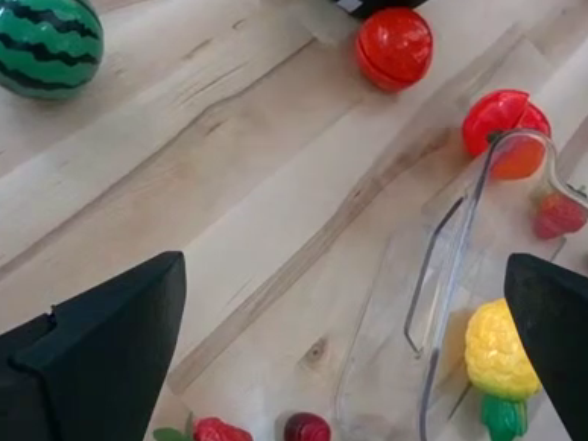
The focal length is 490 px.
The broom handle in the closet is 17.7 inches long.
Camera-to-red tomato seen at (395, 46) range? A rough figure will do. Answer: 13 inches
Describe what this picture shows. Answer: A dark two-fingered gripper is open above a light wooden surface with colorful toy fruits and a clear plastic object on it.
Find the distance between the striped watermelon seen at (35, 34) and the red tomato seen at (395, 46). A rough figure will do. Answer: 8 inches
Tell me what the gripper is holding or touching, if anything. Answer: The gripper is open and isn't holding anything.
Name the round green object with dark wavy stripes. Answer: A toy watermelon
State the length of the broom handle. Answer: 17.7 inches
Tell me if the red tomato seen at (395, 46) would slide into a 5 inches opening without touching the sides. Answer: Yes
